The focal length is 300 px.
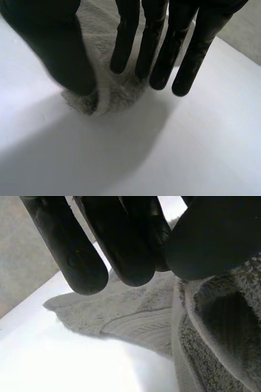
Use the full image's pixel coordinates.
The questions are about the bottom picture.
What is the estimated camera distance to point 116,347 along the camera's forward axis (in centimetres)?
28.6

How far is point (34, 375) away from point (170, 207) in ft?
1.145

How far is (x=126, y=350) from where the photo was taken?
27.2cm

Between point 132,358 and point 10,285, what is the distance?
50.3 cm

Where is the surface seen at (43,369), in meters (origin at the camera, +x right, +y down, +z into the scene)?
(-0.098, 0.086, 0.358)

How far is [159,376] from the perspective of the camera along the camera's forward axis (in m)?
0.217

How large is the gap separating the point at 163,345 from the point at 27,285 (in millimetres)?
518

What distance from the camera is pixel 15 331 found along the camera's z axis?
546 mm

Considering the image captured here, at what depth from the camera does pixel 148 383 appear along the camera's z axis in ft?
0.721

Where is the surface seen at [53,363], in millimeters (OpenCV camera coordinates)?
(-85, 78, 350)

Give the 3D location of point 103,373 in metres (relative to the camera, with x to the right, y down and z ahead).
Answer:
(-0.023, 0.069, 0.270)

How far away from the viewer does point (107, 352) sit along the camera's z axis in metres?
0.290

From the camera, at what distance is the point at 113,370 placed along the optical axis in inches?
10.33

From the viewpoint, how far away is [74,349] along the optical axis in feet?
1.130

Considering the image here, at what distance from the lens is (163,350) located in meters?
0.236
